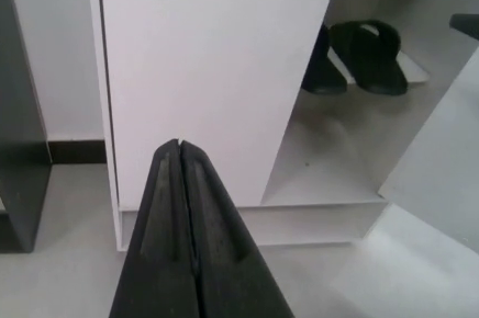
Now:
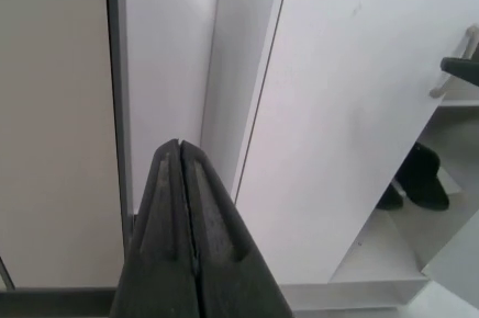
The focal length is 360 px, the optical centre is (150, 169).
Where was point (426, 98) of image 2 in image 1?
out of view
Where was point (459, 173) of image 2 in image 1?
[424, 54]
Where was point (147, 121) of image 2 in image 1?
[38, 5]
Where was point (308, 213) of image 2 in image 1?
[212, 87]
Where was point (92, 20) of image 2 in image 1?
out of view
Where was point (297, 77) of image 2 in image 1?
out of view
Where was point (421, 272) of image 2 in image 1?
[377, 193]
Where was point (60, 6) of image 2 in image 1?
out of view
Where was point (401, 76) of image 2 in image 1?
out of view
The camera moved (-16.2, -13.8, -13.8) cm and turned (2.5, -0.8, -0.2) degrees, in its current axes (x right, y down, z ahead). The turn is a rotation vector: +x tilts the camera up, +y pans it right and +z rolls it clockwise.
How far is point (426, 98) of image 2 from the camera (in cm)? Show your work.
Match in image 1: out of view, so can't triangulate
Estimated depth: about 40.4 cm
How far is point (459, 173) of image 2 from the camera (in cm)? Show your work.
Match in image 1: (424, 54)
Lens distortion: small
Corrected for the turn = (424, 54) rotated by (-2.5, 0.8, 0.2) degrees = (429, 71)
Parallax in y = 71 - 173 = -102 px
Pixels from centre = 71 - 169 = -98 px
Depth = (focal length * move down - pixels from centre * move ahead) / parallax = (360 * (-13.8) - (-98) * (-13.8)) / (-102) = (-4968 - 1352.4) / (-102) = -6320.4 / (-102) = 62.0 cm
